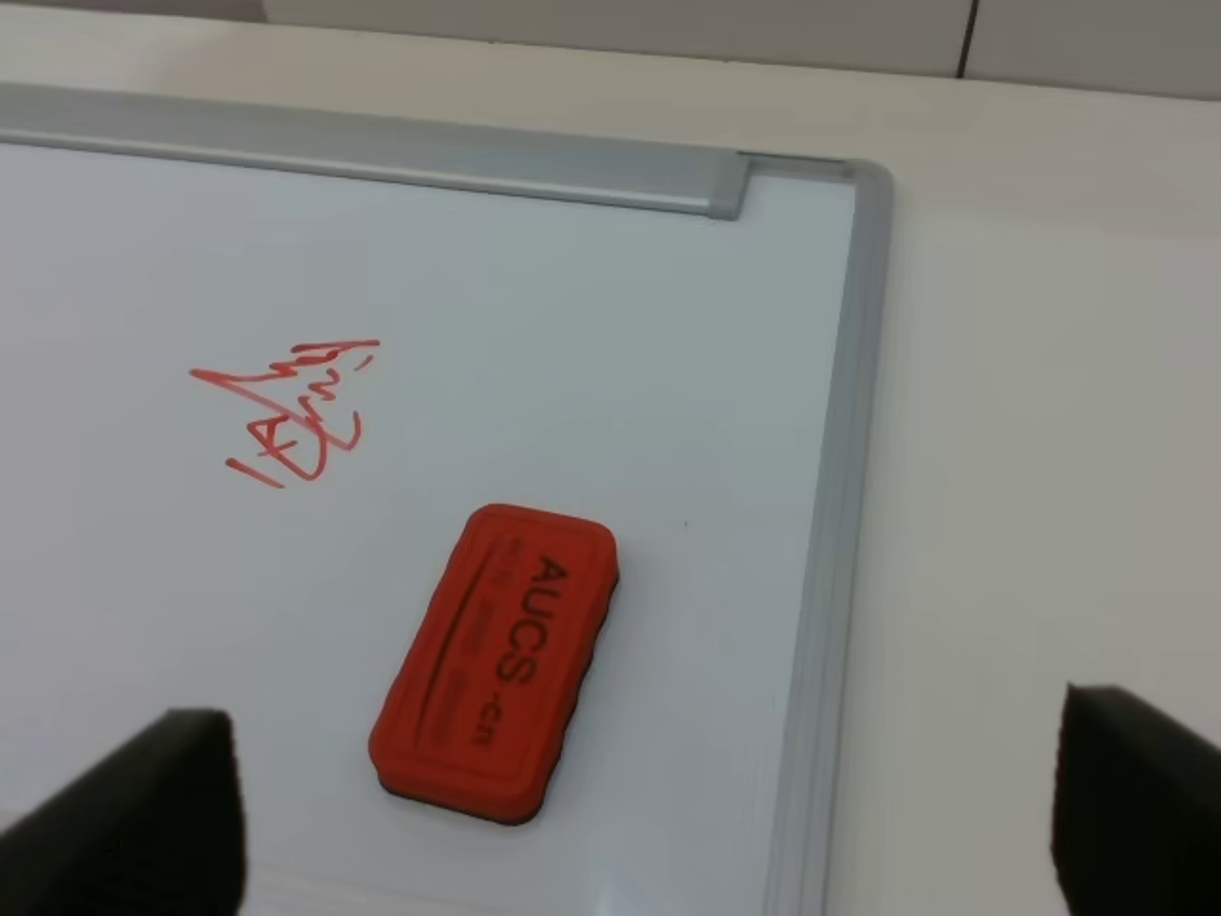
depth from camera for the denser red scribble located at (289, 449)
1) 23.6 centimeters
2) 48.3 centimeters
2)
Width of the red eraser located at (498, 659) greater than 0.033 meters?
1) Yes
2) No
1)
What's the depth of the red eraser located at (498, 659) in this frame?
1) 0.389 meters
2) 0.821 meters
1)
